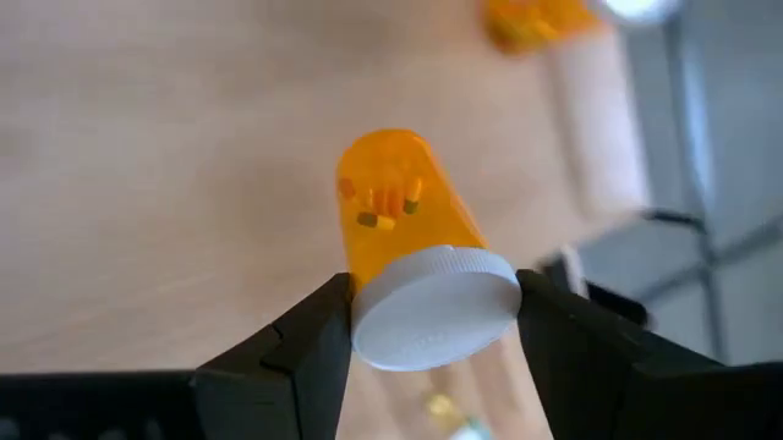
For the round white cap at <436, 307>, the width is 1.6 inches.
